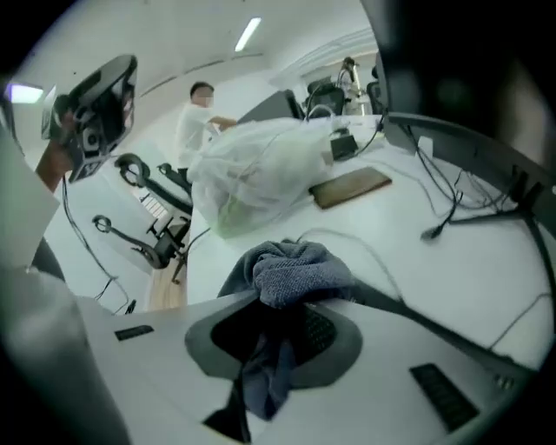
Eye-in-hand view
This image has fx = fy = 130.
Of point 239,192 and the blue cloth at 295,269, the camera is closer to the blue cloth at 295,269.
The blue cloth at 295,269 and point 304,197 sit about 7.6 inches from each other.
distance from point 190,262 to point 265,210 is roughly 8.5 inches
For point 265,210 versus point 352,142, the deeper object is point 352,142.
